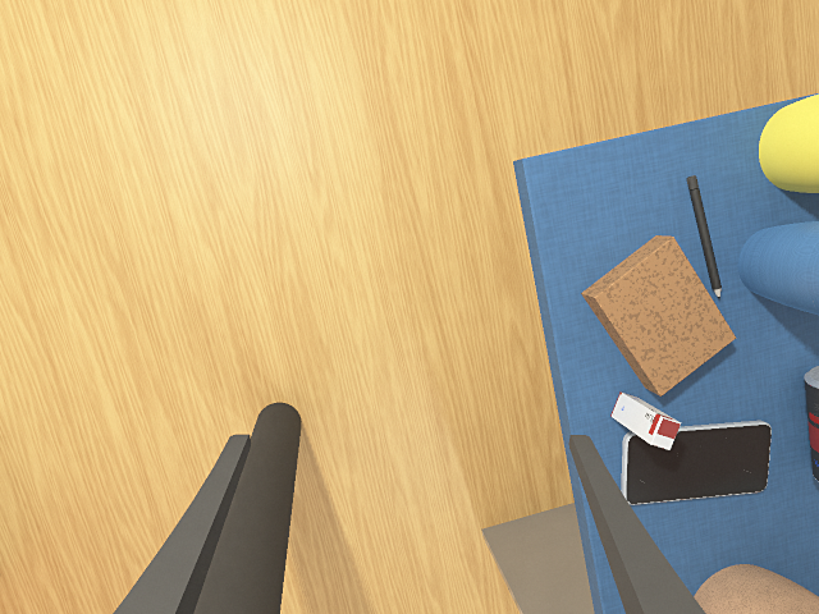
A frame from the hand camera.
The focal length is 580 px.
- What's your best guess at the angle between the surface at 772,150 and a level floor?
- 85 degrees.
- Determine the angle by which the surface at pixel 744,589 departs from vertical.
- 8 degrees.
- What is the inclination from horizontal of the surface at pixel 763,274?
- 84 degrees.
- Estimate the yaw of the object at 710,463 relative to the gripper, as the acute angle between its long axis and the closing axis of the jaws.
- 1 degree.
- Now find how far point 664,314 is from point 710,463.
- 0.172m.
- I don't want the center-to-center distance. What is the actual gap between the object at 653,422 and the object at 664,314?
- 0.011m.
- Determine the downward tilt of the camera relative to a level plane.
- 78 degrees.
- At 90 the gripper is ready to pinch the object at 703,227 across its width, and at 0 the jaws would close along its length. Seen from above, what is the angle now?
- 71 degrees.
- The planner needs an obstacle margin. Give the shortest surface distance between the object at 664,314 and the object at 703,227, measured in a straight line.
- 0.017m.
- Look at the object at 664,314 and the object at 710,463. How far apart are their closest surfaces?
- 0.042m.
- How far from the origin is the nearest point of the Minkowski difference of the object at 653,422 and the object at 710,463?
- 0.010m.
